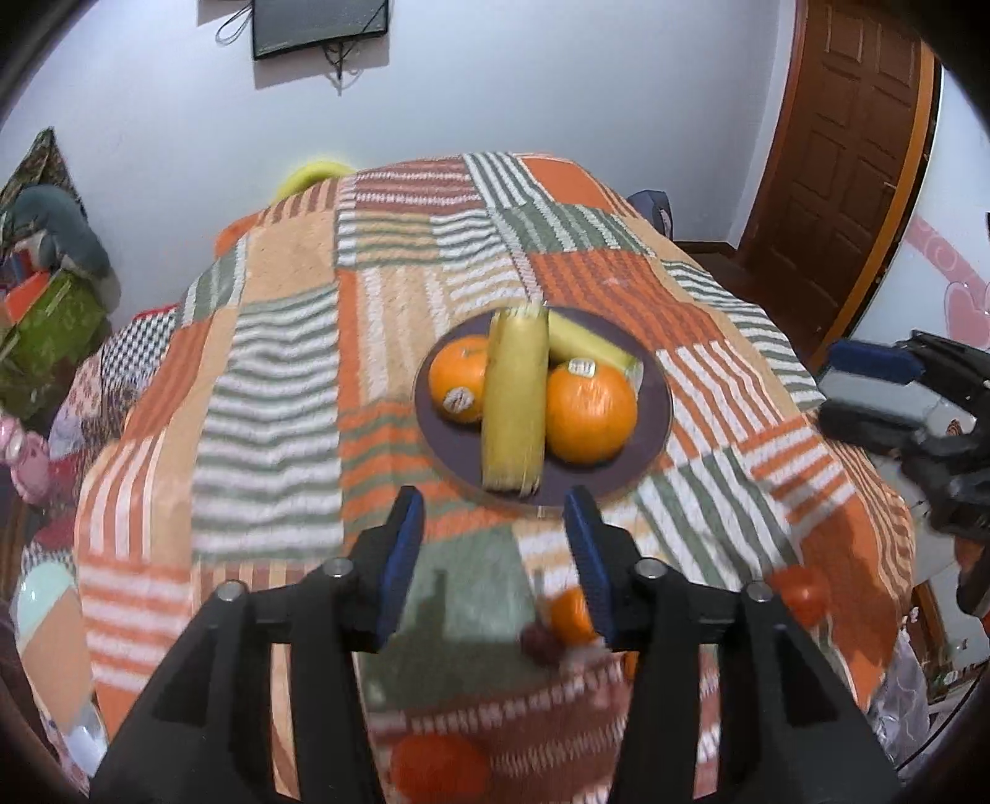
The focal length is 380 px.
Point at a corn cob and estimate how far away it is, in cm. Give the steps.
Location: (513, 433)
Opposite edges: (510, 490), (518, 306)
Size in pixels = sqrt((518 - 510)^2 + (490 - 306)^2) = 184 px
True size: about 10.8 cm
Depth = focal length * true size / size in pixels = 380 * 10.8 / 184 = 22.3 cm
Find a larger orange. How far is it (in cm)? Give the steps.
Location: (589, 397)
Opposite edges: (591, 360), (591, 463)
Size in pixels = 463 - 360 = 103 px
True size: about 6.5 cm
Depth = focal length * true size / size in pixels = 380 * 6.5 / 103 = 24.0 cm
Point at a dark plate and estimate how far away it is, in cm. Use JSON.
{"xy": [455, 444], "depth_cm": 25.6}
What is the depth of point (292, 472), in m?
0.246
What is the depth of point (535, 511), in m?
0.225
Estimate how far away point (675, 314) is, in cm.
35.4
